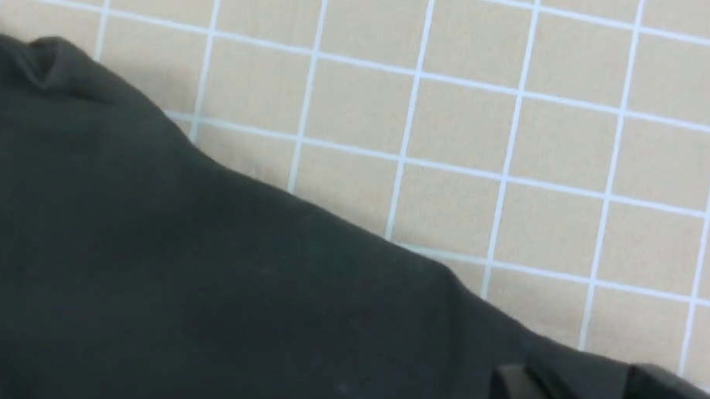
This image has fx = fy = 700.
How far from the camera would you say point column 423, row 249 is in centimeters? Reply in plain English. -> Roughly 32.3 cm.
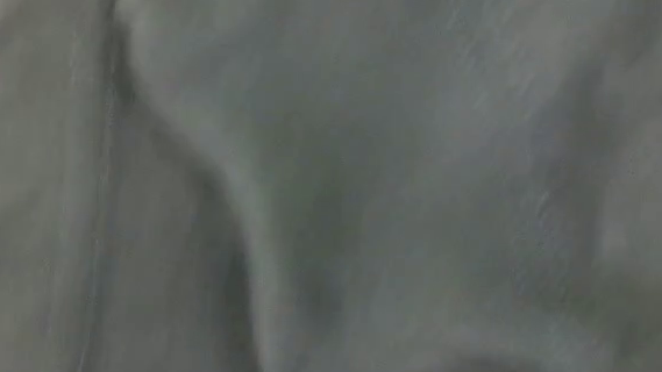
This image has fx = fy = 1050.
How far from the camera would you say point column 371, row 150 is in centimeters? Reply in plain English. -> Roughly 18.3 cm.
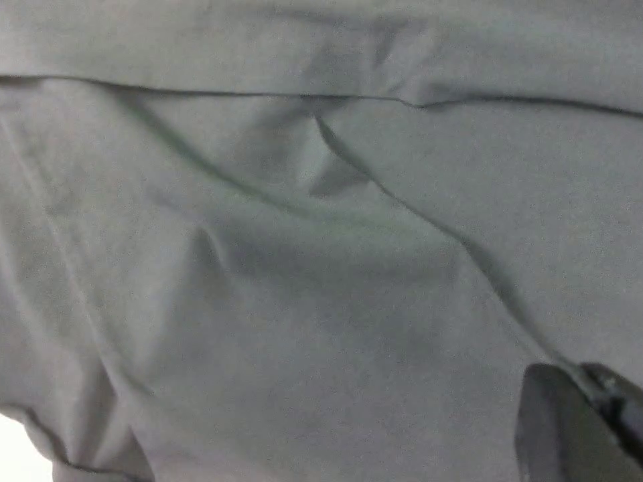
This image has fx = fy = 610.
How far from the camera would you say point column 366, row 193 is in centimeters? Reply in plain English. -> Roughly 27.6 cm.
